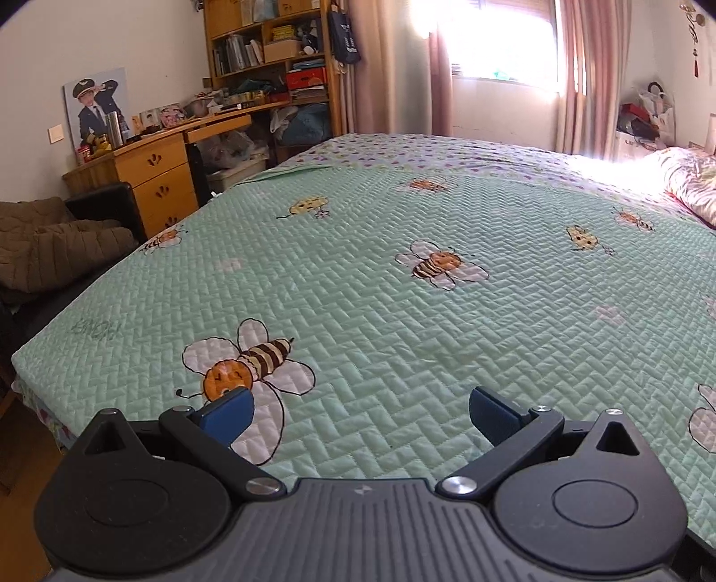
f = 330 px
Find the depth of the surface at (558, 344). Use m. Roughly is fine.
Around 0.33 m
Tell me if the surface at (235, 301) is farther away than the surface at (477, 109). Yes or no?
No
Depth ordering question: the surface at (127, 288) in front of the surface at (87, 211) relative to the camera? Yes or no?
Yes
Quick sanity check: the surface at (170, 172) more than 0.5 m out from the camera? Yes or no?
Yes
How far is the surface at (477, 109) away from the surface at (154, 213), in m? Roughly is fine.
Around 2.17 m
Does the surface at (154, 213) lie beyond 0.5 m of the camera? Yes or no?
Yes
